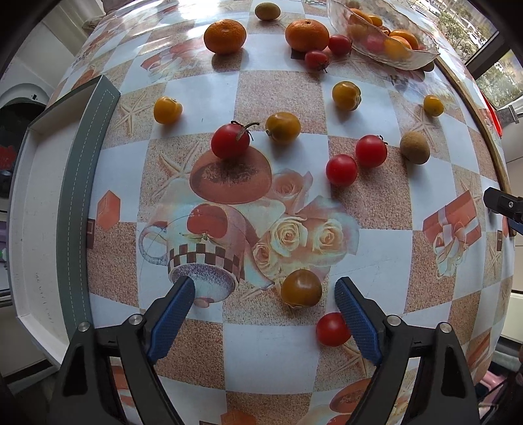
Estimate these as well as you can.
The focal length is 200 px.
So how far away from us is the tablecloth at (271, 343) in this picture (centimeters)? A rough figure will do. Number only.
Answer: 11
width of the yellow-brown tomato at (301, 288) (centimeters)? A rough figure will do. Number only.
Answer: 2
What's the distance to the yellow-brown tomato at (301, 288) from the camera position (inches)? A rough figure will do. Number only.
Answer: 4
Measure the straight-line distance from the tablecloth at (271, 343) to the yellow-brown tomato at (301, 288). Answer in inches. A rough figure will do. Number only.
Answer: 2
